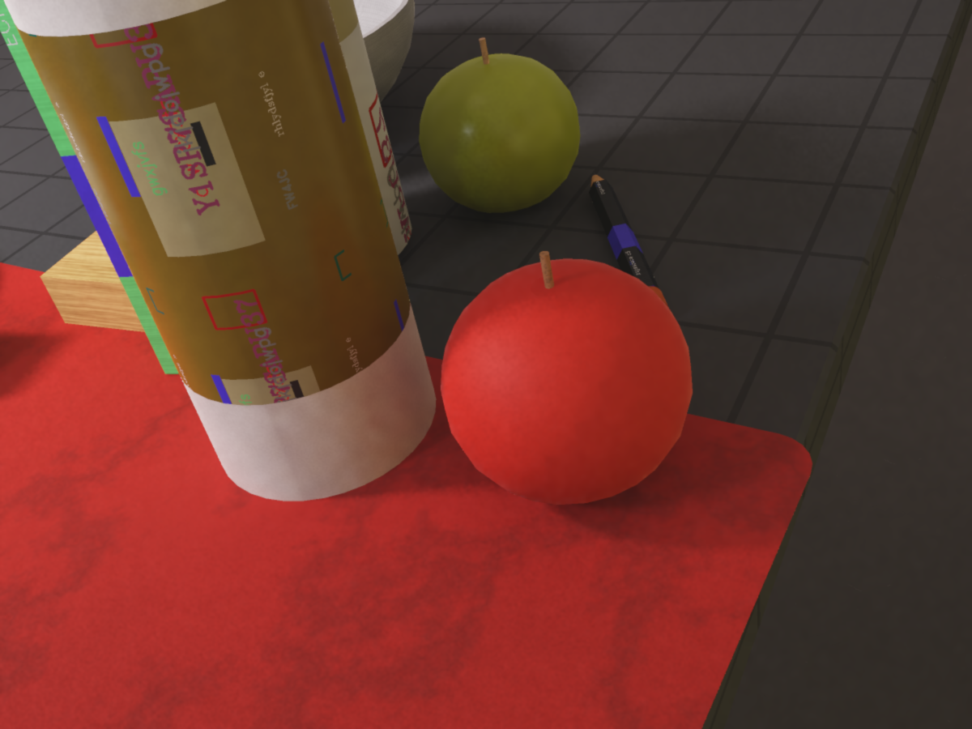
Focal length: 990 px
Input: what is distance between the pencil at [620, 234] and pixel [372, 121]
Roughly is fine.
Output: ~11 cm
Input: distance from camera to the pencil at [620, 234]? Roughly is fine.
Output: 38 cm.
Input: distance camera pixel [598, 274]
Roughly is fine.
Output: Somewhere near 27 cm.
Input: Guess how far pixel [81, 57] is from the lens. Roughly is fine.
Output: It's about 23 cm away.
